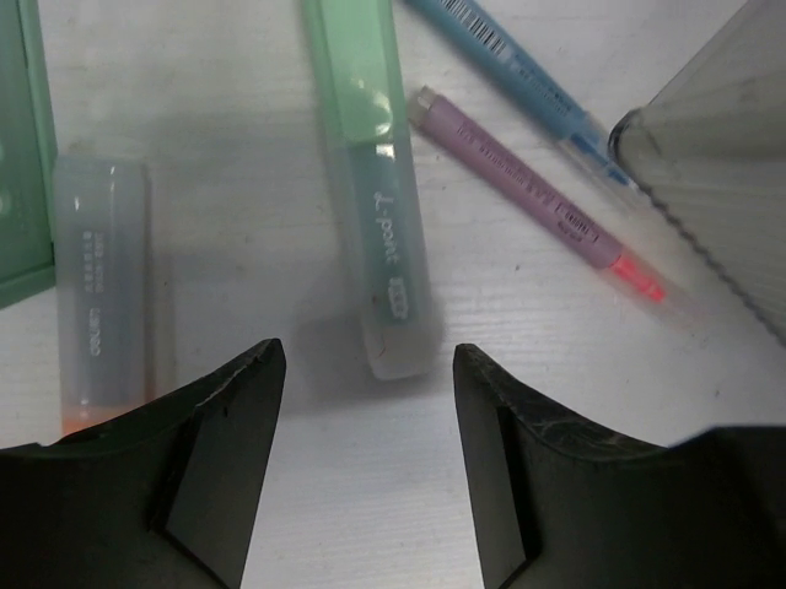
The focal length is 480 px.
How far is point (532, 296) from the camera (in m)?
0.164
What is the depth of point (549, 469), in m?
0.062
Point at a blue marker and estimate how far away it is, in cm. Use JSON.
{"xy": [462, 19], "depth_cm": 13.6}
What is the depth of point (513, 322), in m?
0.166
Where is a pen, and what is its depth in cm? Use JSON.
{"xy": [435, 115], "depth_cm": 14.3}
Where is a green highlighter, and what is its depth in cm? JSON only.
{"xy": [353, 33], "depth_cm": 13.3}
